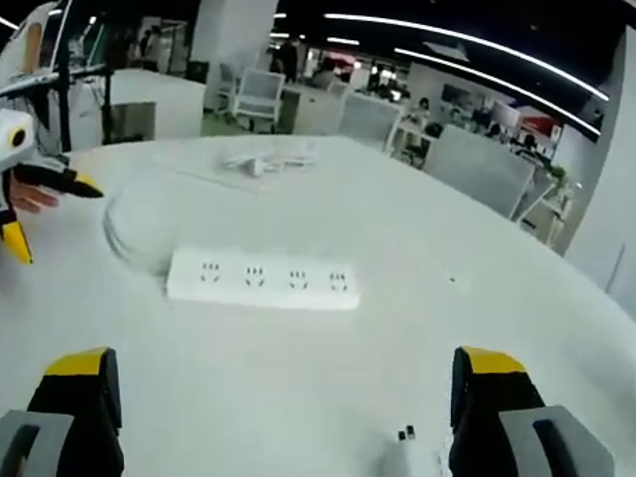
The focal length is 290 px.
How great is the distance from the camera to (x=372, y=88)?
459.0 centimetres

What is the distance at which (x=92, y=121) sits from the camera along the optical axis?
1389mm

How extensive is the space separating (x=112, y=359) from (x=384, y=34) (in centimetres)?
549.7

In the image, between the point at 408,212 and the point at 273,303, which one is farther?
the point at 408,212

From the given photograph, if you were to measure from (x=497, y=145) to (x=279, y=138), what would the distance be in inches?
33.27

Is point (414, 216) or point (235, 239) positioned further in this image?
point (414, 216)

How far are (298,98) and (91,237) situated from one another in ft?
9.852

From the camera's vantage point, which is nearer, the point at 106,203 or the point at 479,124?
the point at 106,203

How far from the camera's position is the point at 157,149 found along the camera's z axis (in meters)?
0.613

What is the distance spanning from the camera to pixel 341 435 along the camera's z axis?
0.634 ft

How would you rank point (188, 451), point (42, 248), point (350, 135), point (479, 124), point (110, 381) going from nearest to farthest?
point (110, 381)
point (188, 451)
point (42, 248)
point (350, 135)
point (479, 124)

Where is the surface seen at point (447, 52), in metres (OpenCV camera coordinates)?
(2.303, -3.104, 3.926)

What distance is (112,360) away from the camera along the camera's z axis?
0.272ft

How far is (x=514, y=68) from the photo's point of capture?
3157mm

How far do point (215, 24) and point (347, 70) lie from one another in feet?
7.811

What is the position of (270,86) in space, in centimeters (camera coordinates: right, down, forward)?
(-45.7, -156.2, 272.1)

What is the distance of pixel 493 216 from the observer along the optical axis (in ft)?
2.678

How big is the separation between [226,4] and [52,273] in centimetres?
430.8

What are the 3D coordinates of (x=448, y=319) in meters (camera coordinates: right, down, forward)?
(0.173, 0.105, 0.350)

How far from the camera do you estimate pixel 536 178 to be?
5.232ft

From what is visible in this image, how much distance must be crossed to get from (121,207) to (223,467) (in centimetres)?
38.1

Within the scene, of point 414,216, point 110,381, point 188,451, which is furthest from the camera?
point 414,216

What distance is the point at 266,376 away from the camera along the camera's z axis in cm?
22.5
